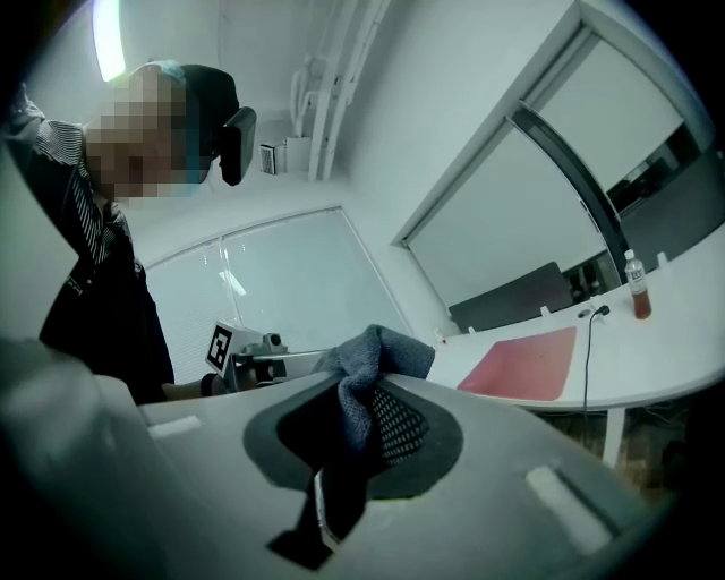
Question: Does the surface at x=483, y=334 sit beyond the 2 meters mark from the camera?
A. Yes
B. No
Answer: B

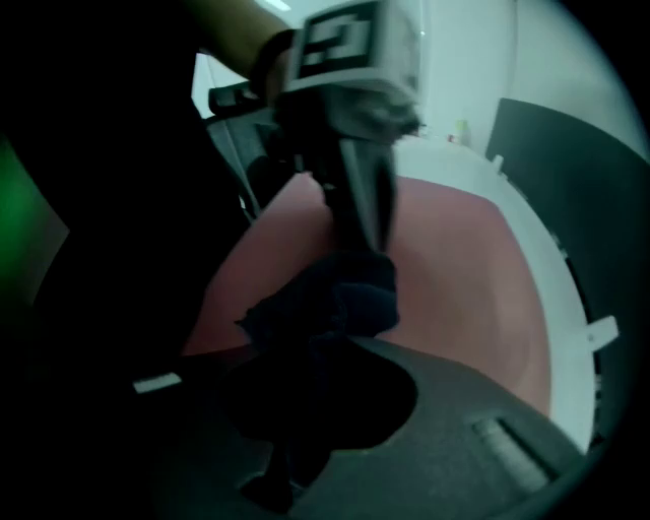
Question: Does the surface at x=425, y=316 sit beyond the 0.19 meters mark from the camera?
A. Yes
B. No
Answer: B

